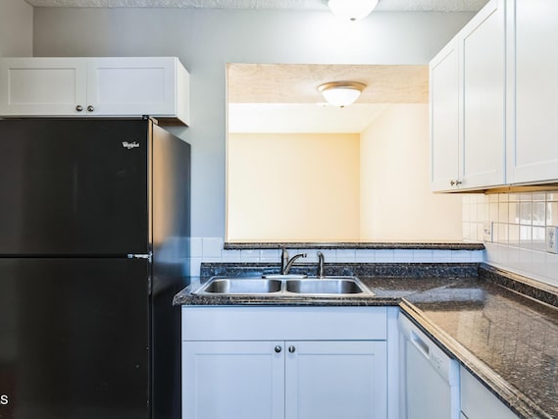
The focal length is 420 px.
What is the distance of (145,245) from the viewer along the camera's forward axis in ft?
5.67

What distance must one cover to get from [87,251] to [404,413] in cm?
145

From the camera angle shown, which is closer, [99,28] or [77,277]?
[77,277]

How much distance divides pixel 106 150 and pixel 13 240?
53 cm

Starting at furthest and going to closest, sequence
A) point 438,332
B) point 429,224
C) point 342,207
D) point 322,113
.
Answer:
point 342,207
point 322,113
point 429,224
point 438,332

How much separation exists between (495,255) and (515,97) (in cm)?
104

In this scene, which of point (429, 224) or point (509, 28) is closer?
point (509, 28)

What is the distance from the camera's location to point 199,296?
1.83 meters

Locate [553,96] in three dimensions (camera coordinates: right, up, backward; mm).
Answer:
(781, 321, -1179)

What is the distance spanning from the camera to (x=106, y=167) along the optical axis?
1.75 metres

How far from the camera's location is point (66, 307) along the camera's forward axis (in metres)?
1.74

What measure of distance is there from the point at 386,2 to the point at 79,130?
1.71 meters

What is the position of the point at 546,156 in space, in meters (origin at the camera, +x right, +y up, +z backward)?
(0.78, 0.15, -1.21)

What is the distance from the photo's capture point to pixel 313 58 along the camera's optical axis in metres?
2.39

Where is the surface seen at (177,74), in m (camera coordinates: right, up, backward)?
(-0.52, 0.69, -2.17)

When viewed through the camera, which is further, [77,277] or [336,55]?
[336,55]

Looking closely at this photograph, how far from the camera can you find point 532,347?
45.1 inches

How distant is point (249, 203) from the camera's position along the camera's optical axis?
262 inches

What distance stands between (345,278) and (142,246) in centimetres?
107

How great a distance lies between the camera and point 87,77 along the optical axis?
6.99 ft

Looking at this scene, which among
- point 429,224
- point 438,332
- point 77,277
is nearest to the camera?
point 438,332

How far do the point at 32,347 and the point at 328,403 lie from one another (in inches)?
49.0

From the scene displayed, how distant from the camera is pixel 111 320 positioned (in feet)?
5.70
